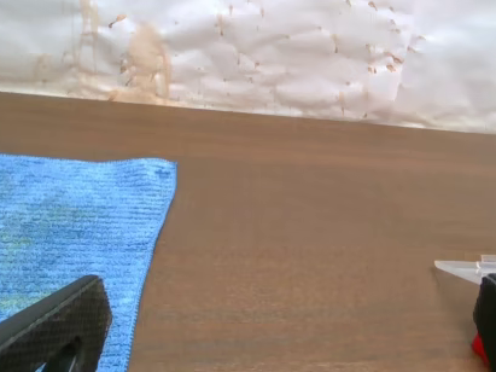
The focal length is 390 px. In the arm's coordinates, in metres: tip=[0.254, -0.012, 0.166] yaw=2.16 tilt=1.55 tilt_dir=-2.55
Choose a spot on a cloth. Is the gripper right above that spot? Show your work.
Cloth: at (13, 227)
Spot straight below the gripper: below the image
Error right in the image ≈ -0.224 m
Error up in the image ≈ 0.183 m
Image right, in the arm's axes = (cos(yaw), sin(yaw)) = (cos(2.16), sin(2.16)) = (-0.556, 0.831)
Image up, in the arm's axes = (-sin(yaw), cos(yaw)) = (-0.831, -0.556)
Move = error right × image right + error up × image up = -0.224 × (-0.556, 0.831) + 0.183 × (-0.831, -0.556) = (-0.028, -0.288) m
Goal = tip + move = (0.254, -0.012) + (-0.028, -0.288) = (0.226, -0.300) m
Length of the move = √((-0.028)² + (-0.288)²) = 0.289 m
Lined up (within 0.02 m)? 0.289 ≥ 0.02, so no
